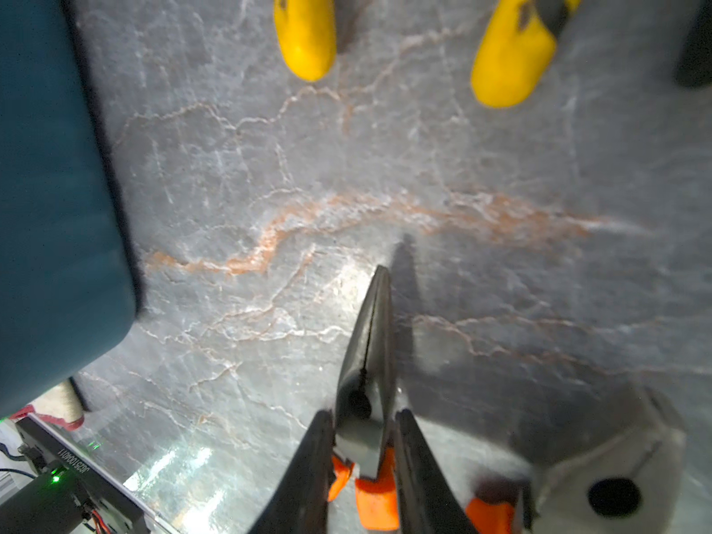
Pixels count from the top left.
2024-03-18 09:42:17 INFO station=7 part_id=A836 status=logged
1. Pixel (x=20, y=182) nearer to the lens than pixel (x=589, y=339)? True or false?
False.
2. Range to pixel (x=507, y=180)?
I'd estimate 0.066 meters.
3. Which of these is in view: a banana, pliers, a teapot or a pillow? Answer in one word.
Pliers
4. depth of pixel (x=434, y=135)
0.070 meters or so.
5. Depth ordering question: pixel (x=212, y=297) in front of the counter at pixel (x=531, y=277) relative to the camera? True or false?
False.
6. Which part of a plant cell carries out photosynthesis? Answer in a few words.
The chloroplast
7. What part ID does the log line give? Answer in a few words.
A836
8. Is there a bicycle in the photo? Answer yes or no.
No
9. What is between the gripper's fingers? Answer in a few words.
Needle-nose pliers with orange handles
